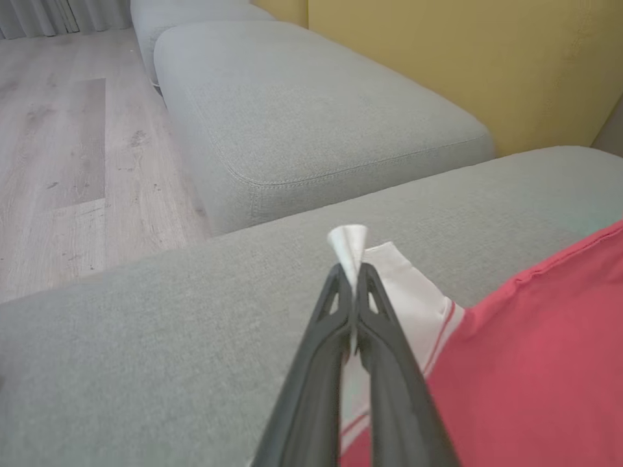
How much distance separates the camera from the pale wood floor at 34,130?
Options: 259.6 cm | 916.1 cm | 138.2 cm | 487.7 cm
138.2 cm
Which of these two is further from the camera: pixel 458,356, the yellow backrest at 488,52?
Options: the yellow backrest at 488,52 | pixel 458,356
the yellow backrest at 488,52
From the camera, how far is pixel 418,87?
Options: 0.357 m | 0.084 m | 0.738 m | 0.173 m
0.738 m
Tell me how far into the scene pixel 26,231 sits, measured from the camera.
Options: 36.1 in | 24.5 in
36.1 in
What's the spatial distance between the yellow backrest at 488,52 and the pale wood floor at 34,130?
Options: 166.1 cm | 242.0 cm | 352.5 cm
166.1 cm
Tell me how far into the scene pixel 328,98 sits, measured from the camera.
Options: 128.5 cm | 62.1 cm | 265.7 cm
62.1 cm
